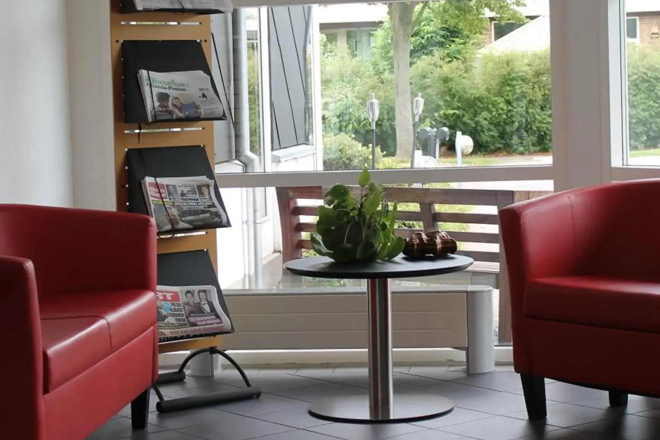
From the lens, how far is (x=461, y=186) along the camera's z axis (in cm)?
564

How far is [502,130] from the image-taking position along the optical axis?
5.61 m

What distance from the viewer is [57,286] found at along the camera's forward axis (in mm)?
4592

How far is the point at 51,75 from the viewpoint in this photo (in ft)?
17.8

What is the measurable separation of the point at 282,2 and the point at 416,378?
1889 mm

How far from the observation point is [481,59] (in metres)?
5.61

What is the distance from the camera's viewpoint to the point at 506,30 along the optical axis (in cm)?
557

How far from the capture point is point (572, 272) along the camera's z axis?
186 inches

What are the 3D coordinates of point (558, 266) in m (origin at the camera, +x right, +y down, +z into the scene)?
(0.89, 0.18, 4.63)

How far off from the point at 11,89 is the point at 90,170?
0.86 m

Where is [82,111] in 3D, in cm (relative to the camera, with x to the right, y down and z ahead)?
(-118, -52, 569)

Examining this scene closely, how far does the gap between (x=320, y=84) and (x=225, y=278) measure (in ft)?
3.41

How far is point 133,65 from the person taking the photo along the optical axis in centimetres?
505

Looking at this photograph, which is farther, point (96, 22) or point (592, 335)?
point (96, 22)

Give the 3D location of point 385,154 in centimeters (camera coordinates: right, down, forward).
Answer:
(27, -31, 568)

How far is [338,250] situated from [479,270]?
1.24 m

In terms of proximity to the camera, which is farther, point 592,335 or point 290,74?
point 290,74

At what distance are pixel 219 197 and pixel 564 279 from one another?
1539mm

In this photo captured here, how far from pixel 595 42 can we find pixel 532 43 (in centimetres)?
31

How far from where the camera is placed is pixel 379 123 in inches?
223

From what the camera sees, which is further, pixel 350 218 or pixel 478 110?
pixel 478 110
